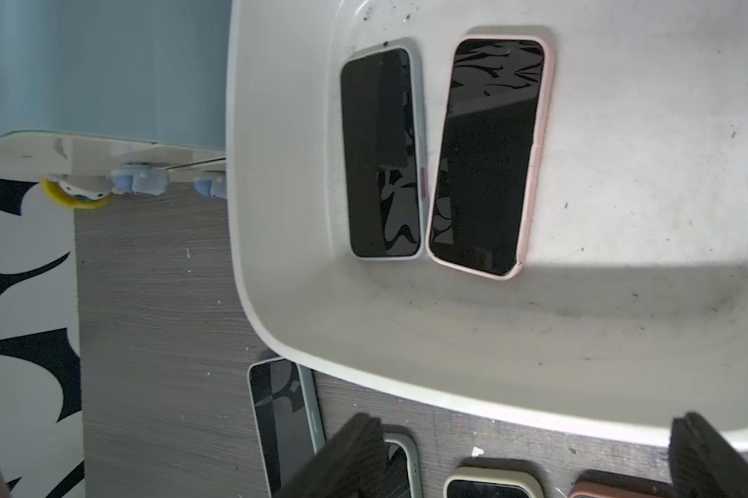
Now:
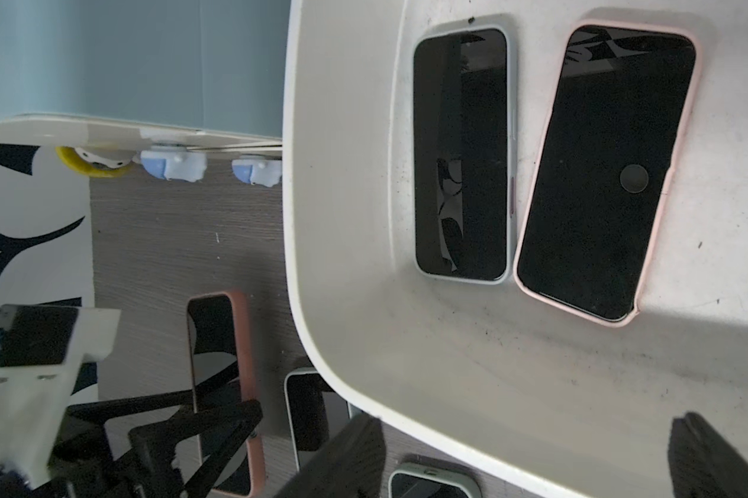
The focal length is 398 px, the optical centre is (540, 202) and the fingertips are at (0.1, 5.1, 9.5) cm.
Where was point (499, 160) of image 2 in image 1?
[411, 156]
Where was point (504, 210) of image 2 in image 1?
[416, 196]
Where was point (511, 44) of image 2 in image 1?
[414, 60]
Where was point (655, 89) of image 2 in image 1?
[520, 86]
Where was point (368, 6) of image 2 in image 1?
[297, 38]
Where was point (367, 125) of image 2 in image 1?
[303, 135]
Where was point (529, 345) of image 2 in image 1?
[445, 308]
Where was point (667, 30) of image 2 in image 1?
[526, 38]
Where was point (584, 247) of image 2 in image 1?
[477, 217]
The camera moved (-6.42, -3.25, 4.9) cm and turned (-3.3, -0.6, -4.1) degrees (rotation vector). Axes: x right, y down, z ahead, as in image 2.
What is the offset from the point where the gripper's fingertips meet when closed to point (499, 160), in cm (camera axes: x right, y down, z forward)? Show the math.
Same point in image 1: (411, 156)
Lens distortion: small
Corrected for the turn = (411, 156) rotated by (3.3, 0.6, 4.1) degrees = (419, 124)
Shift in x = 419 - 499 = -80 px
Pixels from centre = 419 - 540 = -121 px
Depth = (focal length * move right - pixels from centre * move ahead) / shift = (398 * (-6.42) - (-121) * 4.9) / (-80) = (-2555.16 - (-592.9)) / (-80) = -1962.26 / (-80) = 24.5 cm
Right of the camera: about -2.5 cm
Down from the camera: about -2.4 cm
Offset = (right, down, depth) - fingertips = (-2.5, -2.4, 24.5) - (0.1, 5.1, 9.5) = (-2.6, -7.5, 15.0) cm
Would the fingertips close on that exact spot? no
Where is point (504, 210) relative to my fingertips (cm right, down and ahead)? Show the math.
Same point in image 1: (416, 196)
Lens distortion: small
Corrected for the turn = (416, 196) rotated by (3.3, 0.6, 4.1) degrees = (422, 164)
Shift in x = 422 - 504 = -82 px
Pixels from centre = 422 - 540 = -118 px
Depth = (focal length * move right - pixels from centre * move ahead) / shift = (398 * (-6.42) - (-118) * 4.9) / (-82) = (-2555.16 - (-578.2)) / (-82) = -1976.96 / (-82) = 24.1 cm
Right of the camera = (x - centre x) * depth / focal length = (504 - 540) * 24.1 / 398 = -2.2 cm
Down from the camera = (y - centre y) * depth / focal length = (210 - 202) * 24.1 / 398 = 0.5 cm
Offset = (right, down, depth) - fingertips = (-2.2, 0.5, 24.1) - (0.1, 5.1, 9.5) = (-2.3, -4.6, 14.6) cm
Would the fingertips close on that exact spot? no
